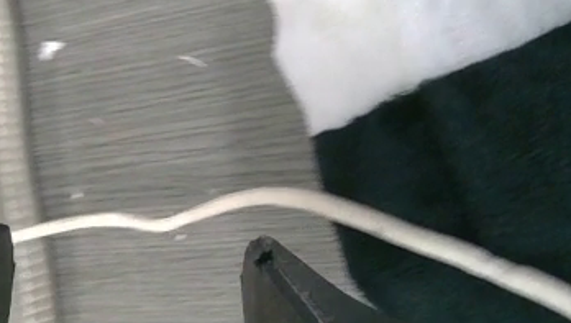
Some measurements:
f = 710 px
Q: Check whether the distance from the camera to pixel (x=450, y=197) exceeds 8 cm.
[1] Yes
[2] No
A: 1
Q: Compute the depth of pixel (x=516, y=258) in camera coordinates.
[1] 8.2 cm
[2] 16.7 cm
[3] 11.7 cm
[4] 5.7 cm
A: 2
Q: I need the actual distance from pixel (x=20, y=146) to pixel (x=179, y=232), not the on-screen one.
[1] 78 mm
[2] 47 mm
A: 1
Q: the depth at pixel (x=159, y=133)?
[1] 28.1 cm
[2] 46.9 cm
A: 1
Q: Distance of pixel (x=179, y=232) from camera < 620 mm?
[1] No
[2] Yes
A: 2
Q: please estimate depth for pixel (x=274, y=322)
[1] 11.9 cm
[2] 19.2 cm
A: 1
